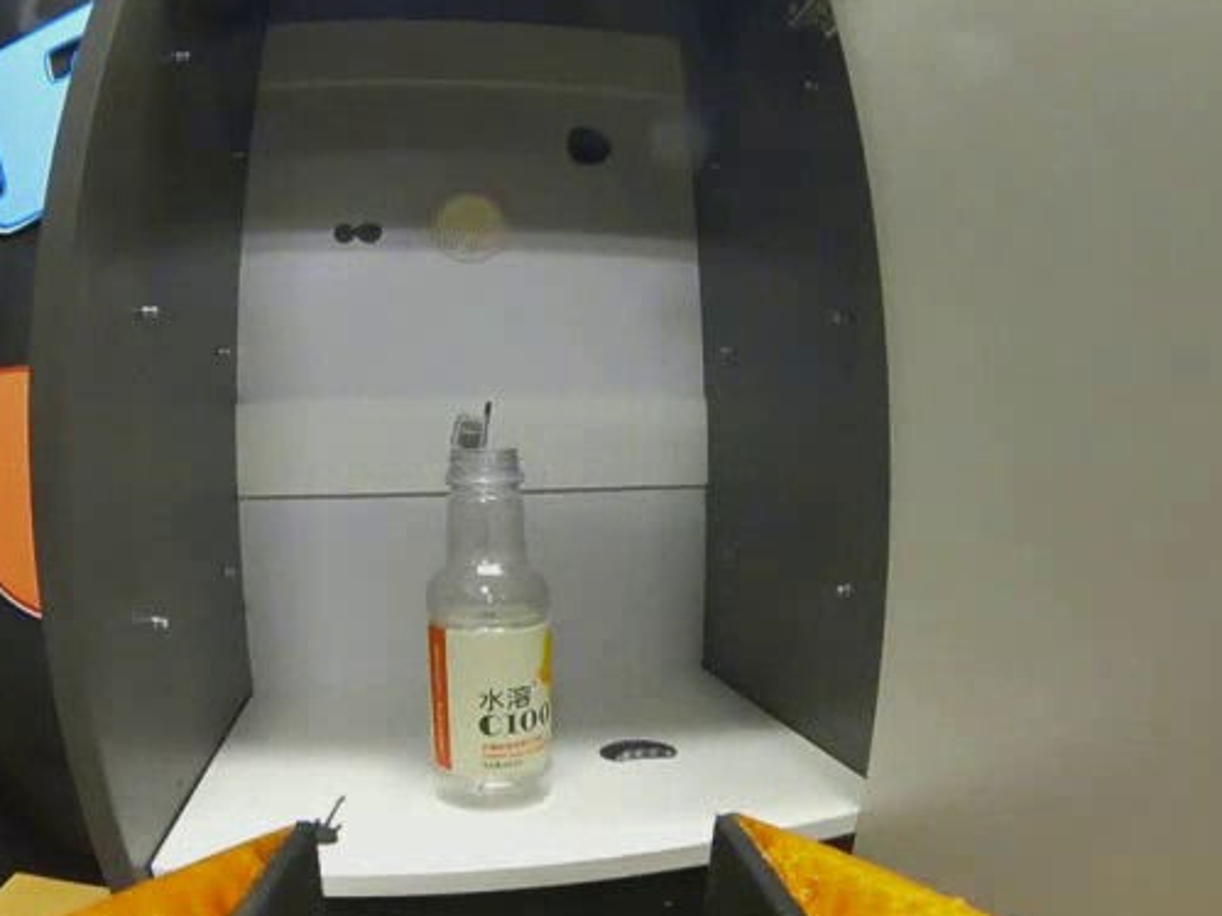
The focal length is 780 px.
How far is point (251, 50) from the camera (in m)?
0.478
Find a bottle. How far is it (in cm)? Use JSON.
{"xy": [483, 596], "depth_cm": 36.6}
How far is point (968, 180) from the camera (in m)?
0.259
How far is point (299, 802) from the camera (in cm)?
35.4
